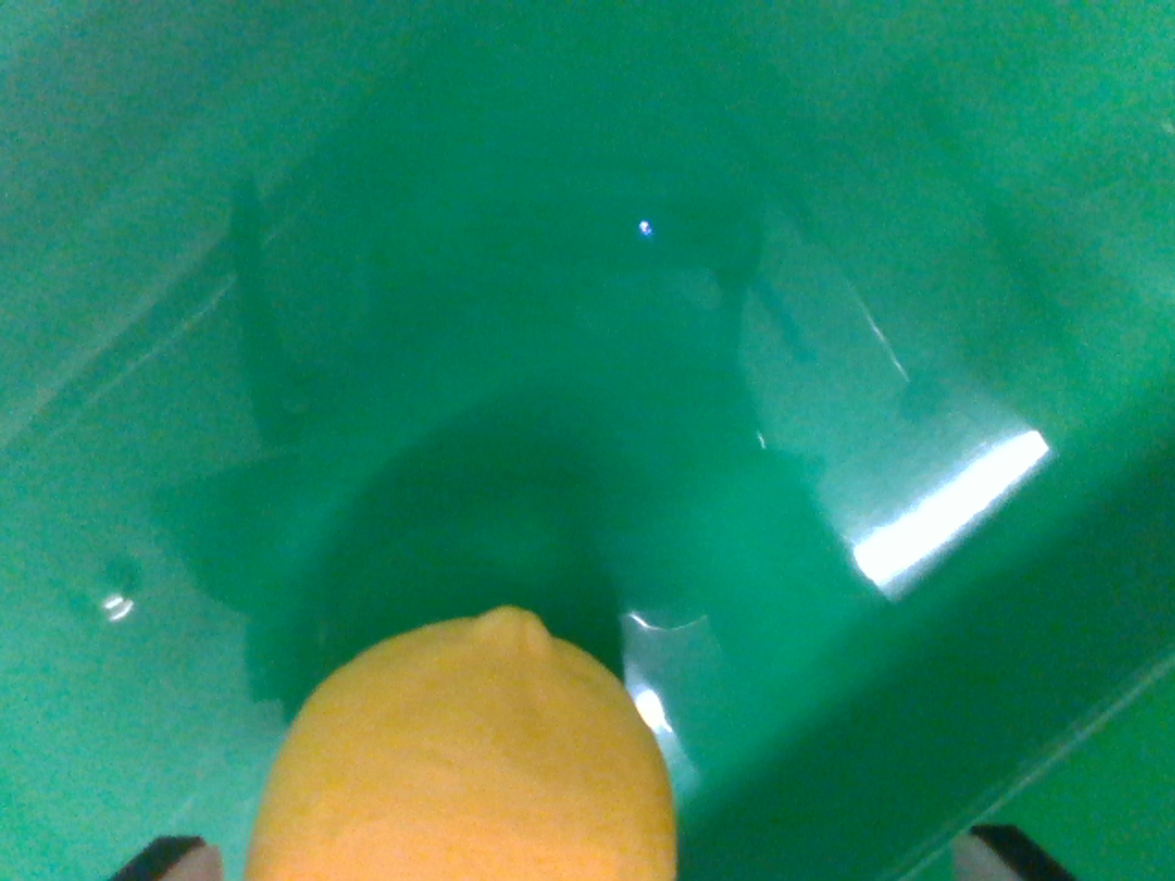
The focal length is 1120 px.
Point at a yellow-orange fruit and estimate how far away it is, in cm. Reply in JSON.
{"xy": [463, 762], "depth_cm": 12.2}
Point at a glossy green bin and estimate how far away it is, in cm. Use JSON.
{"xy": [551, 276], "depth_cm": 15.8}
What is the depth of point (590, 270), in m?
0.158
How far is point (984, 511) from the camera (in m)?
0.172
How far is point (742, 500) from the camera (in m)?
0.168
